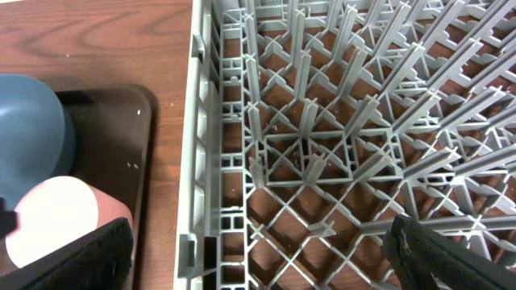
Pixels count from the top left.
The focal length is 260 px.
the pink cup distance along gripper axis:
10.1 cm.
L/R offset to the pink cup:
15.9 cm to the left.
